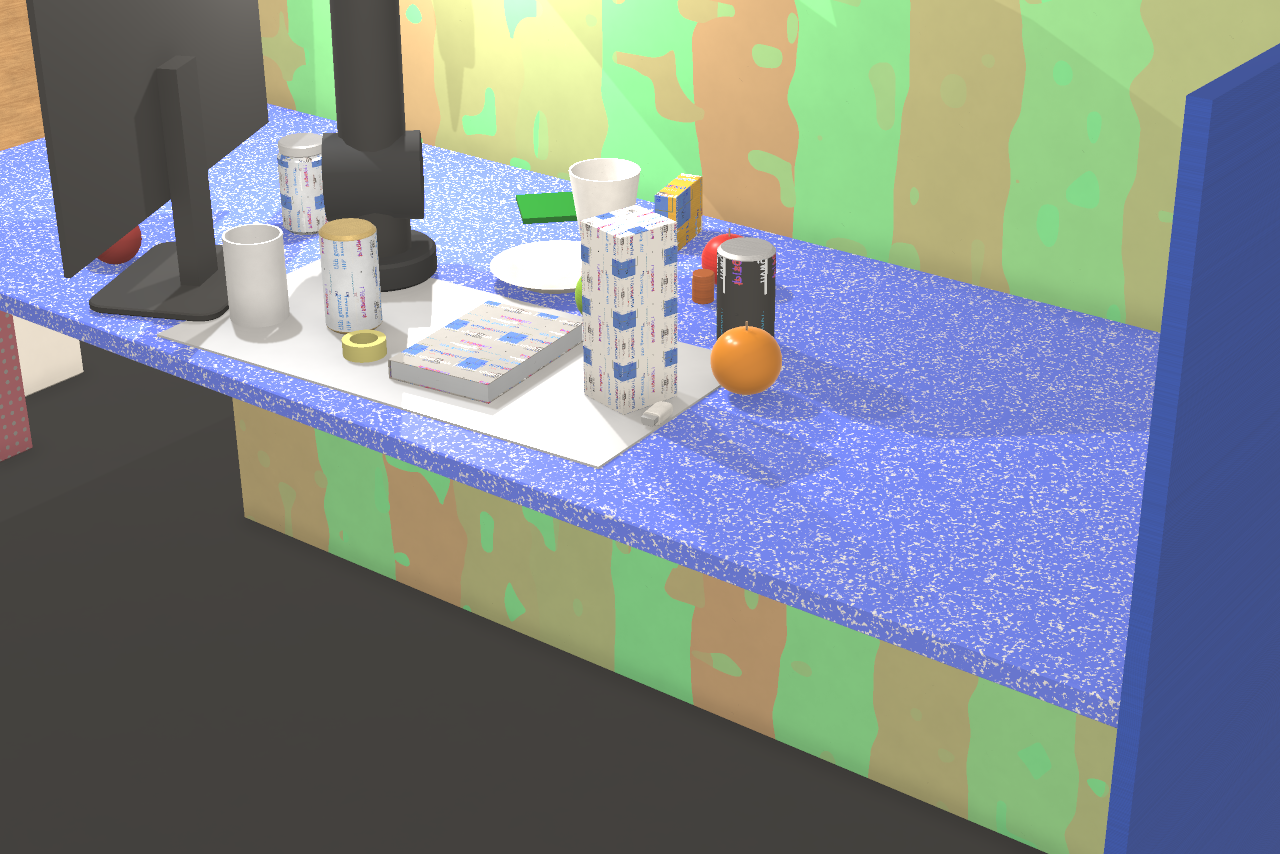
I need to know which of point (7, 69) and the box seen at (682, 206) is farther from the camera.
A: point (7, 69)
B: the box seen at (682, 206)
A: point (7, 69)
Let me know the depth of the can seen at (350, 275).
A: 4.87 meters
B: 2.40 meters
B: 2.40 meters
Tell me the distance between the camera and the plate seen at (541, 266).
A: 8.69 meters
B: 2.61 meters
C: 5.82 meters
D: 3.90 meters
B: 2.61 meters
From where the camera sits, does point (94, 355) lie nearer than point (337, 84)?
A: No
B: Yes
A: No
How far does the camera sit from point (97, 120)?
A: 2.31 meters
B: 5.06 meters
A: 2.31 meters
Compute the depth of point (391, 188) in camera coordinates.
A: 3.86 meters
B: 2.50 meters
B: 2.50 meters
So how far away from us is point (174, 213) in this picture?
A: 1.51 meters
B: 0.91 meters
C: 2.51 meters
D: 4.17 meters
C: 2.51 meters
Estimate the camera's range to point (1074, 54).
A: 2.37 meters
B: 0.56 meters
C: 0.27 meters
D: 1.15 meters
A: 2.37 meters
